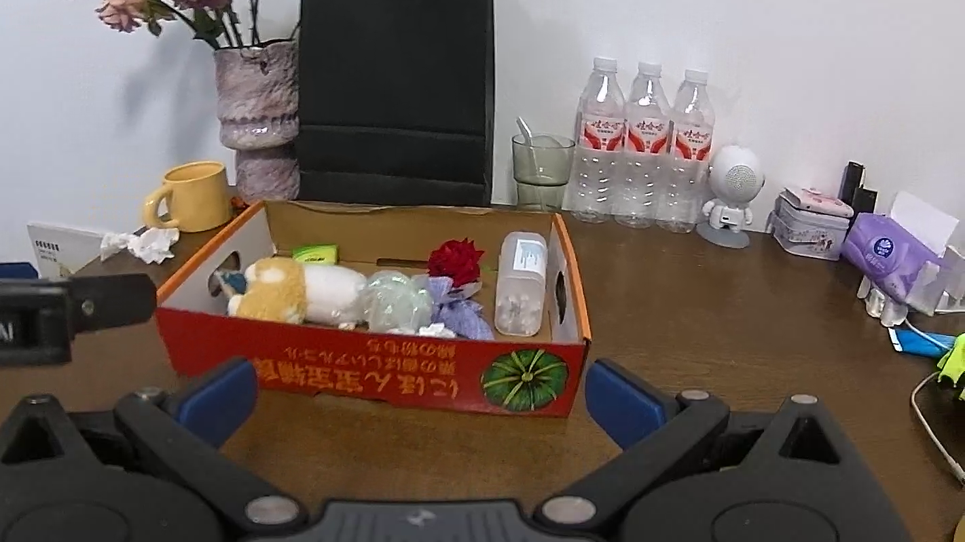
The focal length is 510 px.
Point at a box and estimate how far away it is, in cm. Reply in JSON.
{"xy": [510, 376], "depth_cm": 32.8}
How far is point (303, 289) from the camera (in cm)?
42.5
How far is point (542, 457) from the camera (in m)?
0.312
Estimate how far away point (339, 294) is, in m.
0.429
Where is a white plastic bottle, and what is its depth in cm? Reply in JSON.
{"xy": [600, 119], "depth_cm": 60.9}
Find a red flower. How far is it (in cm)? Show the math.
Location: (453, 260)
Endpoints: (428, 258), (478, 266)
Apparent span = sqrt((478 - 428)^2 + (266 - 258)^2) = 51 px
Real span ≈ 4.8 cm
Depth = focal length * real span / apparent span = 510 * 4.8 / 51 = 48.0 cm
